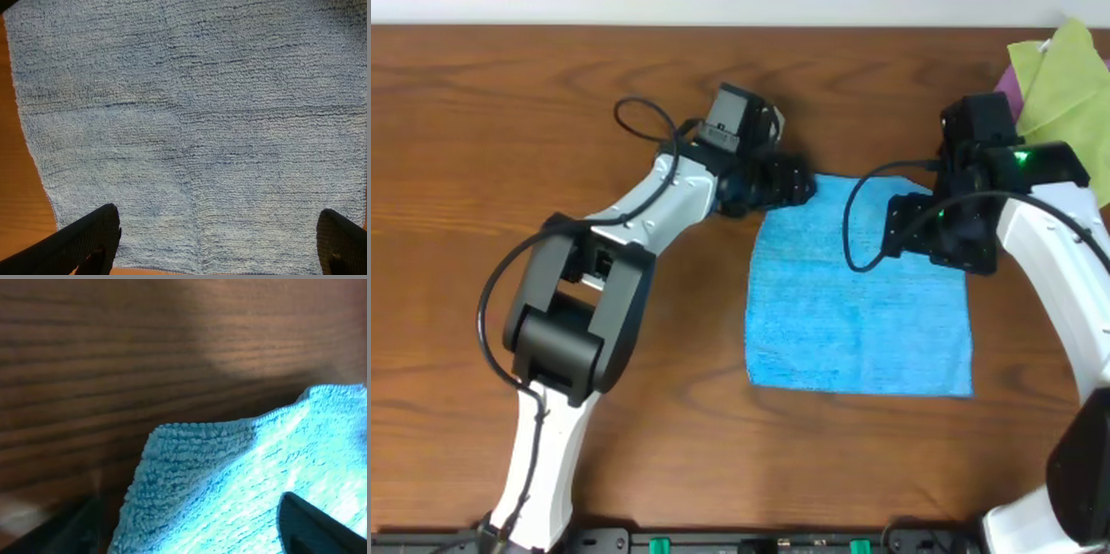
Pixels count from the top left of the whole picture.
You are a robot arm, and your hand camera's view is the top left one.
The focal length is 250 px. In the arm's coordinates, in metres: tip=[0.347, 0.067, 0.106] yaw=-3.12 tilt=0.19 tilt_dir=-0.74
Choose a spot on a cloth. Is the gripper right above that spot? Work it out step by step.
Cloth: at (203, 112)
Spot straight below the gripper: (238, 135)
Offset right in the image ≈ -0.029 m
Offset up in the image ≈ 0.019 m
Image right, in the arm's axes = (cos(yaw), sin(yaw)) = (cos(-3.12), sin(-3.12)) = (-1.000, -0.022)
Image up, in the arm's axes = (-sin(yaw), cos(yaw)) = (0.022, -1.000)
Move = offset right * image right + offset up * image up = -0.029 * (-1.000, -0.022) + 0.019 * (0.022, -1.000) = (0.029, -0.018) m
Target = tip + move = (0.347, 0.067) + (0.029, -0.018) = (0.376, 0.049) m
Length of the move = sqrt(0.029^2 + (-0.018)^2) = 0.034 m
Lined up (within 0.02 m)? 0.034 >= 0.02, so no
